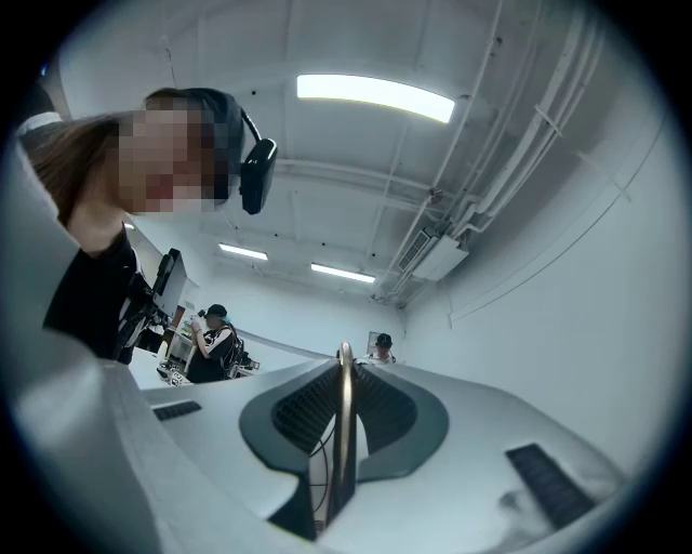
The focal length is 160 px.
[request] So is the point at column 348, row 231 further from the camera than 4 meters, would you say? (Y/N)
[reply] N
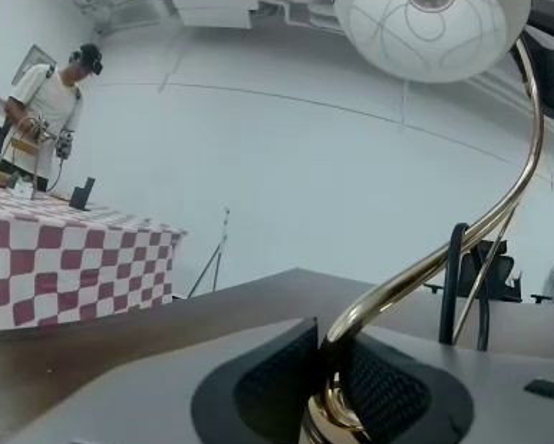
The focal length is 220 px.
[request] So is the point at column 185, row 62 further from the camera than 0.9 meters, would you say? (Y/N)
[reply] Y
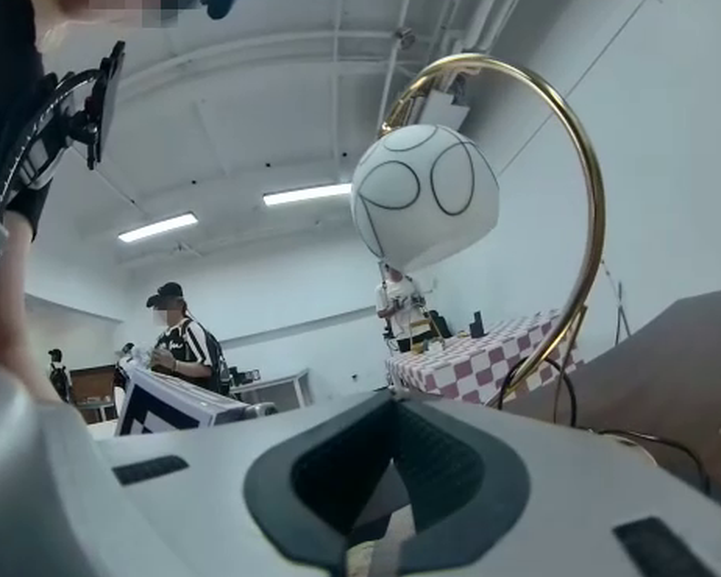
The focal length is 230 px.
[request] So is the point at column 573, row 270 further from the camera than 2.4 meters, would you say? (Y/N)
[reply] N
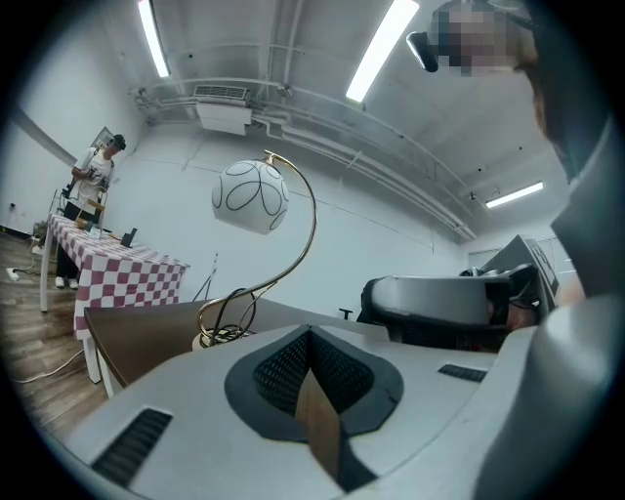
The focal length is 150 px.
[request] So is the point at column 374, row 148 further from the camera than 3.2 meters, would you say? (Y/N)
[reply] N
